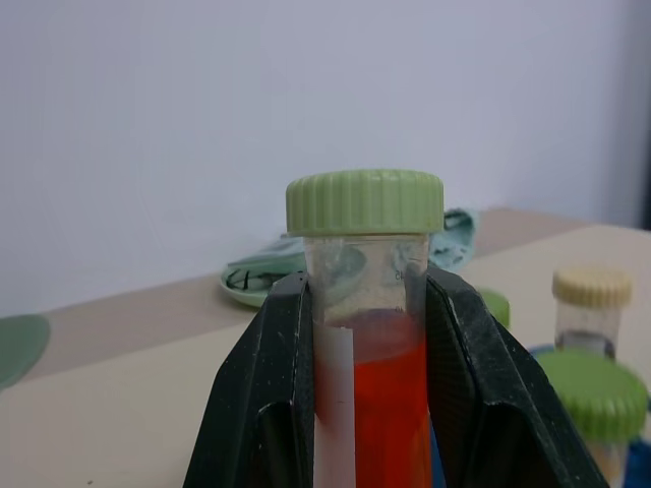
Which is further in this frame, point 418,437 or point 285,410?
point 418,437

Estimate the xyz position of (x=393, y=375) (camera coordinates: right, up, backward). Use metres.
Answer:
(0.013, -0.026, -0.079)

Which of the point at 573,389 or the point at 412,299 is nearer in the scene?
the point at 412,299

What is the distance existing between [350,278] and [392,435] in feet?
0.110

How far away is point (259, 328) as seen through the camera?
0.073 m

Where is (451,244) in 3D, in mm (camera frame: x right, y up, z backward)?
(173, 1, -572)

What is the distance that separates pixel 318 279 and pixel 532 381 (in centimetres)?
4.2

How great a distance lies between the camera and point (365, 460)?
0.267 ft

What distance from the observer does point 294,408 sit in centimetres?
5.8

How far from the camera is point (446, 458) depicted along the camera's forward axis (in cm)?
7.2

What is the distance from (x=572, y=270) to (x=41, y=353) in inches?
19.27

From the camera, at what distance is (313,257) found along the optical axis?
0.084 meters

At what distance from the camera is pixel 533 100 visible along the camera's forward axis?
831 mm

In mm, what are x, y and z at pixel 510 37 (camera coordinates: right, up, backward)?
(350, 404, -772)

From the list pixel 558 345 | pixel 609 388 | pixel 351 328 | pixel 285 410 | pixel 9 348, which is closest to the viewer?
pixel 285 410

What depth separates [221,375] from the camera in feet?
0.212

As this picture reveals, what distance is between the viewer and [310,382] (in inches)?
2.98

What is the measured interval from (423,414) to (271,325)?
39mm

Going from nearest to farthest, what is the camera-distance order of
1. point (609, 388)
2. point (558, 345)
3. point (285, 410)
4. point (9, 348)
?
1. point (285, 410)
2. point (609, 388)
3. point (558, 345)
4. point (9, 348)

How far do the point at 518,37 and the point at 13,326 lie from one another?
0.957 meters

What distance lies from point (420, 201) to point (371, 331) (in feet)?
0.088

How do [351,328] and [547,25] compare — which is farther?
[547,25]

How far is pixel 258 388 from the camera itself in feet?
0.197
